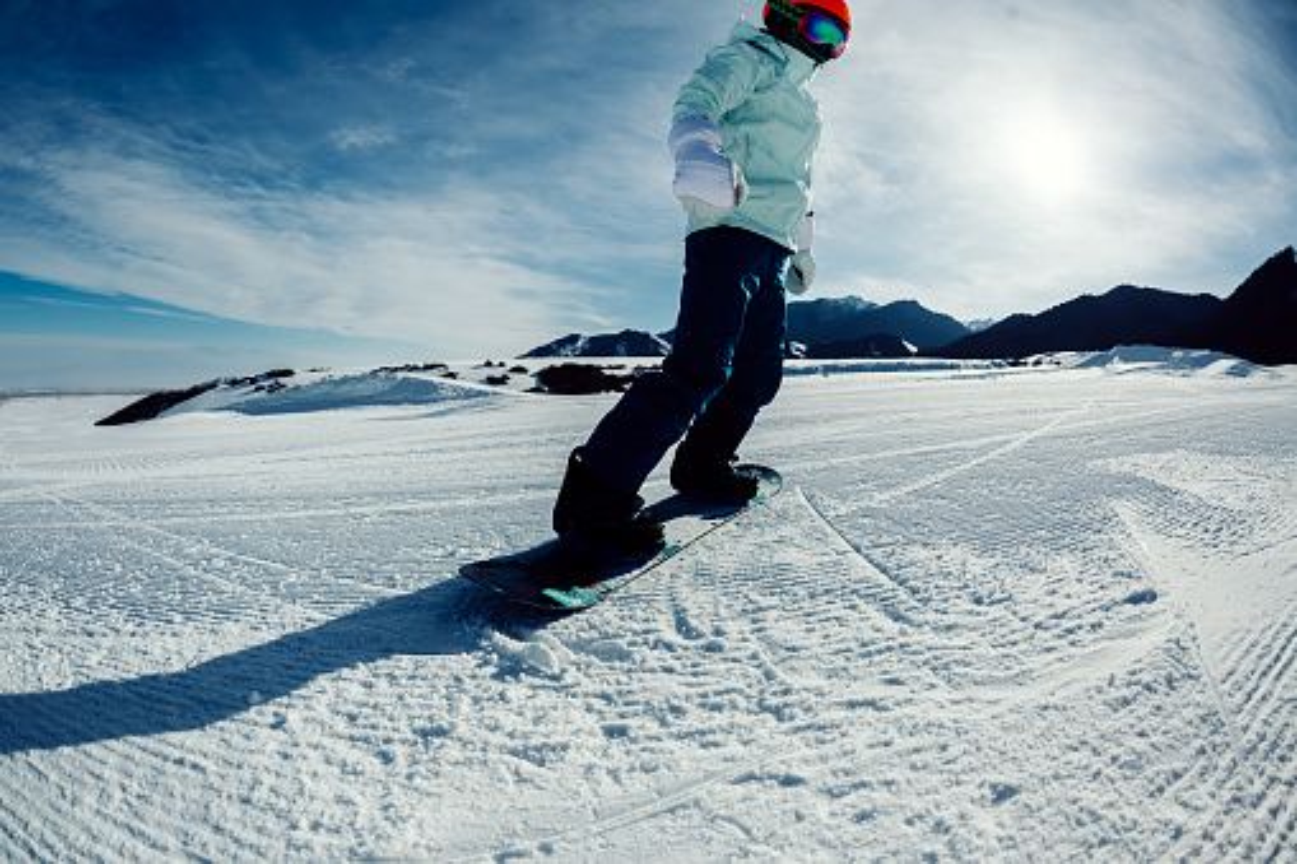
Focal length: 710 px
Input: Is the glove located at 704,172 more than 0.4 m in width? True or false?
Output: False
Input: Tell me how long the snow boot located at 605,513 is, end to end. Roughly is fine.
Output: 0.3 m
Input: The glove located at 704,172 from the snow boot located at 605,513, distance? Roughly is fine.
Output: 1.0 m
